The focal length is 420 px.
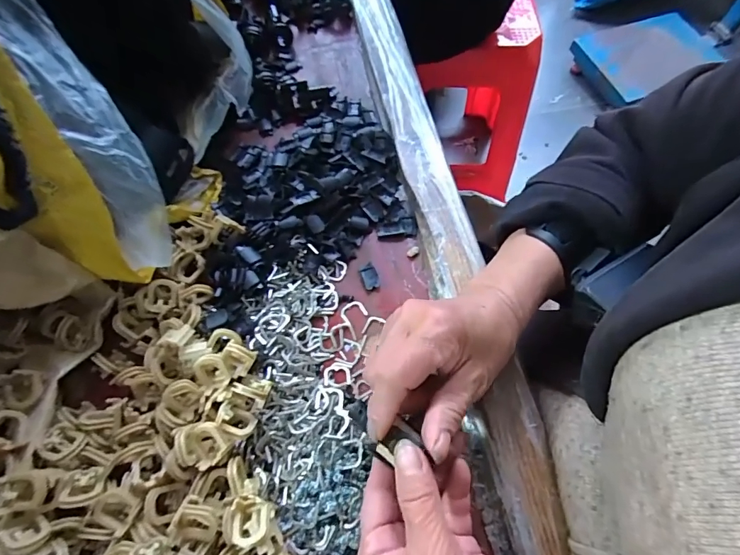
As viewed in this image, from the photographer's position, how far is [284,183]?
37.3 centimetres

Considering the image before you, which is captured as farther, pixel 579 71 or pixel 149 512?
pixel 579 71

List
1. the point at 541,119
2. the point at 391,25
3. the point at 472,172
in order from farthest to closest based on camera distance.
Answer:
1. the point at 541,119
2. the point at 472,172
3. the point at 391,25

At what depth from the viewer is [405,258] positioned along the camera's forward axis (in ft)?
1.172

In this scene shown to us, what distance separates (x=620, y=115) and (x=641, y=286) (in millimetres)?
160

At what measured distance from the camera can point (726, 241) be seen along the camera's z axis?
6.03 inches

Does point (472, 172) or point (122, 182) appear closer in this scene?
point (122, 182)

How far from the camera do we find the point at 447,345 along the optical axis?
0.216 metres

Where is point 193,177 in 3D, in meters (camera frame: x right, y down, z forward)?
(-0.159, -0.090, 0.378)

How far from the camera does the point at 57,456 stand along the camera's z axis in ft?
0.861

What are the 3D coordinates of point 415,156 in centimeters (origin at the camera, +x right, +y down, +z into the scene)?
(4.1, -11.2, 38.7)

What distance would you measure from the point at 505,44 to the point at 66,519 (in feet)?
3.042

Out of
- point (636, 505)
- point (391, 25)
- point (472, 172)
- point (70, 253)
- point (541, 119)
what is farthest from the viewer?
point (541, 119)

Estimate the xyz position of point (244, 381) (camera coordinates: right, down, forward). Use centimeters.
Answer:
(-8.5, 7.1, 28.8)

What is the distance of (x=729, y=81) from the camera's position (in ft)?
0.736

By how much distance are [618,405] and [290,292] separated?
0.760ft

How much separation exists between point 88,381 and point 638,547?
0.350 m

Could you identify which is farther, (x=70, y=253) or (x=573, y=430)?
(x=70, y=253)

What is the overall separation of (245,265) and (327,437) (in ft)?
0.471

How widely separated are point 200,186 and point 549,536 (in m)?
0.370

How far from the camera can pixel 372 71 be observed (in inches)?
17.78

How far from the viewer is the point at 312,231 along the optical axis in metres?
0.354

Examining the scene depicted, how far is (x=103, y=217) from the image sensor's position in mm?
278
